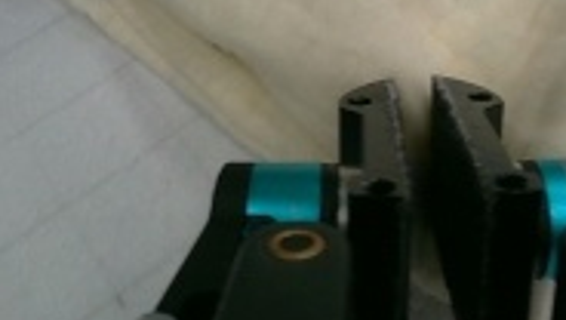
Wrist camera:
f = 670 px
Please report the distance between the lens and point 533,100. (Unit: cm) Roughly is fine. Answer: 10 centimetres
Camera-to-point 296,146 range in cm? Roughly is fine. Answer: 11 centimetres
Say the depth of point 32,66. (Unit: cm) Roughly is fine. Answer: 14 centimetres
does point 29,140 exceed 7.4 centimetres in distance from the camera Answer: yep
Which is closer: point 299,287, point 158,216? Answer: point 299,287
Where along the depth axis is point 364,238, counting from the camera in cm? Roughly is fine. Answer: 7 centimetres
